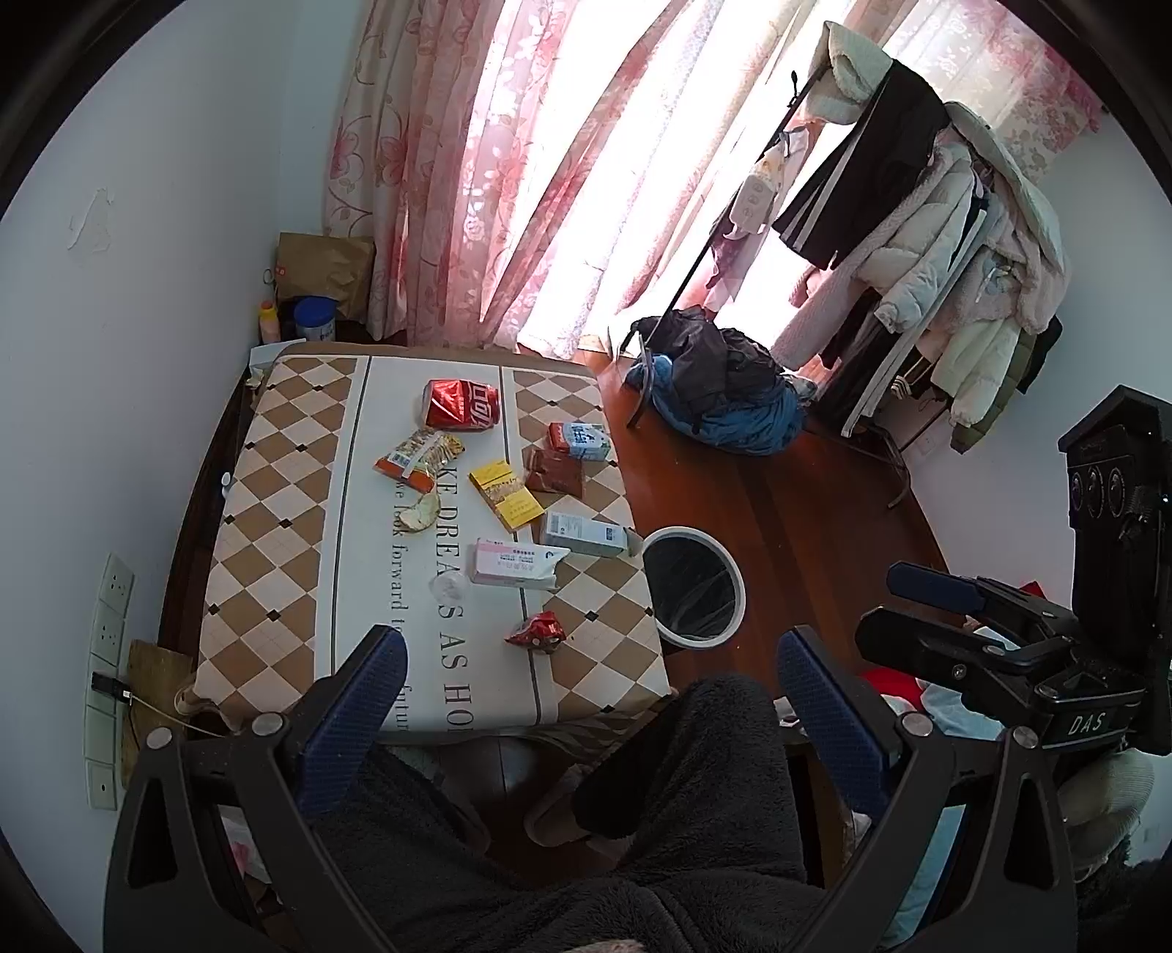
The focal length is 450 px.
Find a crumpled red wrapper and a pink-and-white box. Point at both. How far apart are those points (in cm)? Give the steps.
Crumpled red wrapper: pixel (535, 631), depth: about 48.1 cm
Pink-and-white box: pixel (512, 565), depth: about 51.4 cm
Gap in the image plane: about 7.6 cm
Depth gap = 51.4 - 48.1 = 3.3 cm
Total distance = sqrt(gap in the image plane^2 + depth gap^2) = sqrt(7.6^2 + 3.3^2) = 8.3 cm
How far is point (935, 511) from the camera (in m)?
1.71
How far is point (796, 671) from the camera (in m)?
0.10
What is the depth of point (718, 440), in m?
1.43
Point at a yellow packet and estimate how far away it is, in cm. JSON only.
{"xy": [507, 495], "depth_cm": 59.1}
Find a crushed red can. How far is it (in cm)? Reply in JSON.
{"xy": [461, 405], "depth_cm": 61.1}
